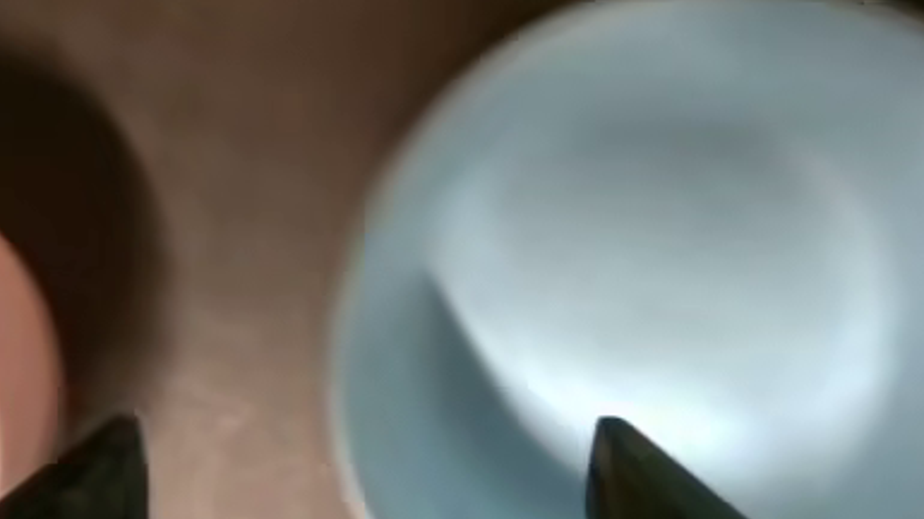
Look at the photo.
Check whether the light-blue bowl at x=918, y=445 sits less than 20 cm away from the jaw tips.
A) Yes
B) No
A
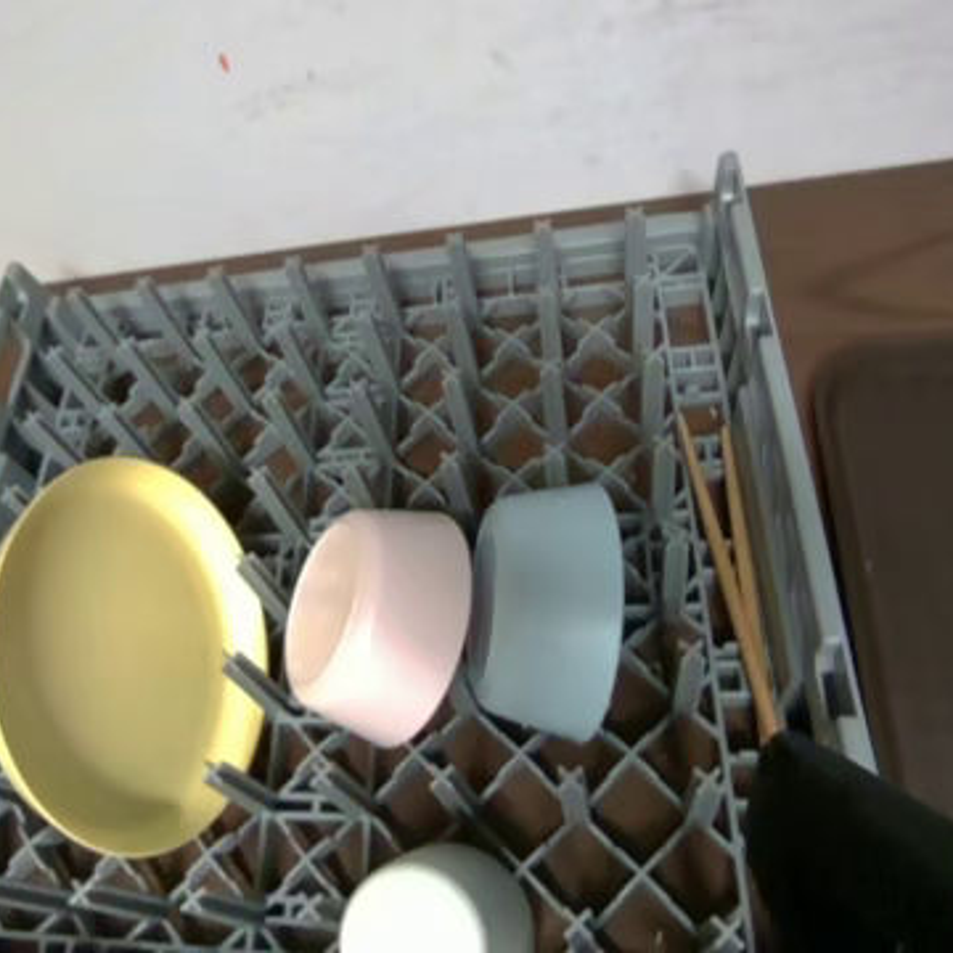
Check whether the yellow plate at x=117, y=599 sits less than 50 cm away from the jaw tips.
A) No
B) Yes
B
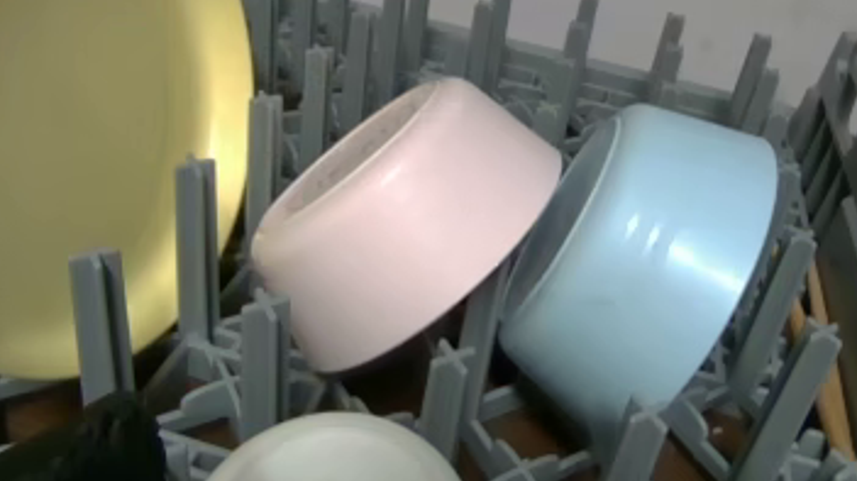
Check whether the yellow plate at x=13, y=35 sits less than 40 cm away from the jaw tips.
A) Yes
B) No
A
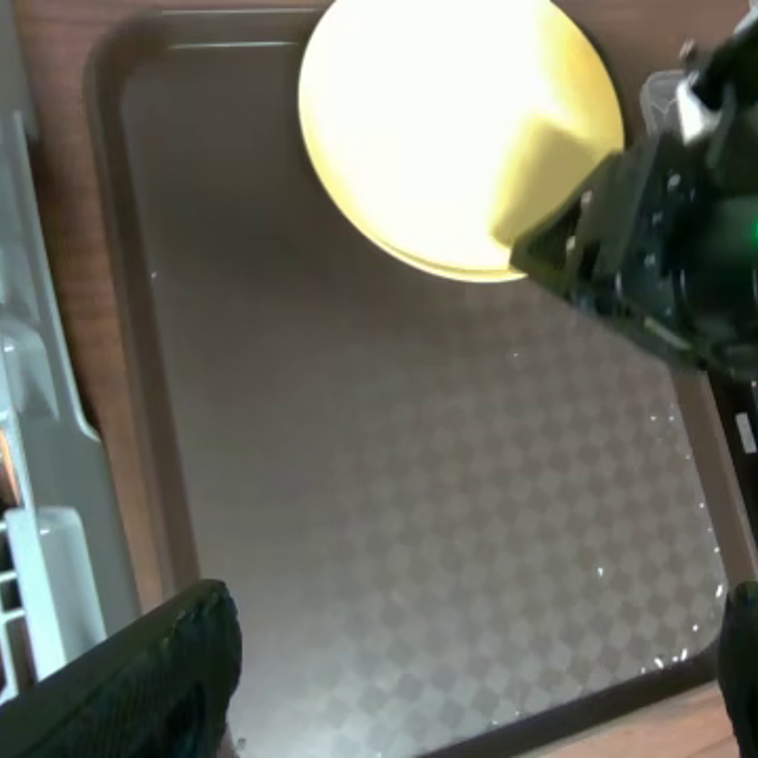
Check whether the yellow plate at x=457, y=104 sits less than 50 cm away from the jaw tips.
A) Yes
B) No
A
